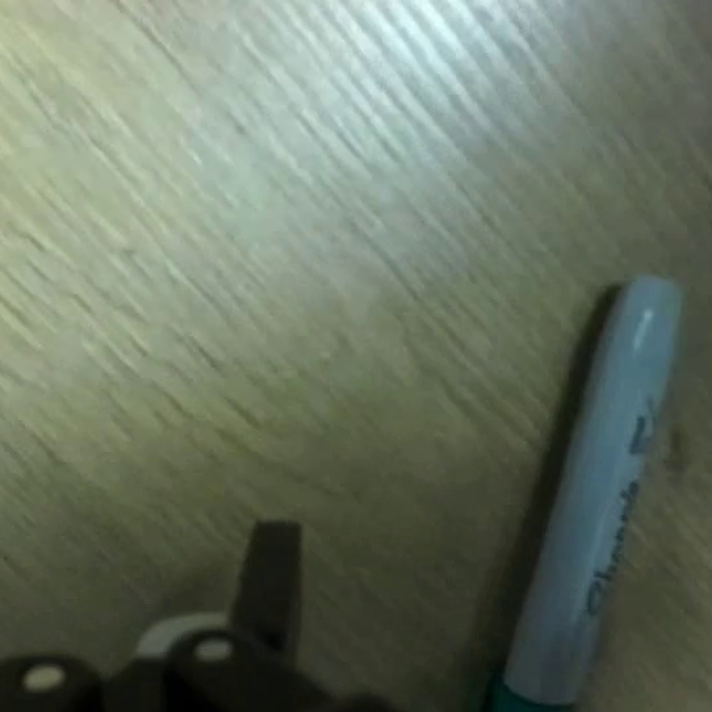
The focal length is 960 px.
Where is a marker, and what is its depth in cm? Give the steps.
Pixel: (535, 694)
Opposite edges: (549, 520), (625, 543)
Apparent span = sqrt((625 - 549)^2 + (543 - 520)^2) = 79 px
Real span: about 1.6 cm
Depth = focal length * real span / apparent span = 960 * 1.6 / 79 = 19.4 cm
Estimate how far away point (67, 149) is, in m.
0.183
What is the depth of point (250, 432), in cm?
19.7
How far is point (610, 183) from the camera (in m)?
0.193
